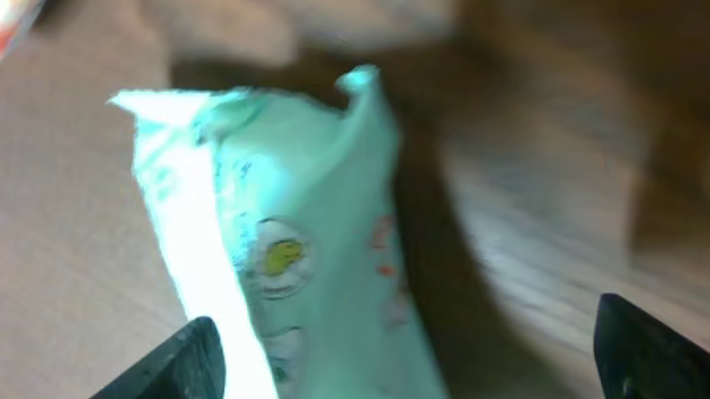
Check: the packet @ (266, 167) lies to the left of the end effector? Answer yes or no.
Yes
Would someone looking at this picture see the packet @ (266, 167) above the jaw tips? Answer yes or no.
Yes
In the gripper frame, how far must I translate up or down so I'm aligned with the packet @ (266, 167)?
32 mm up
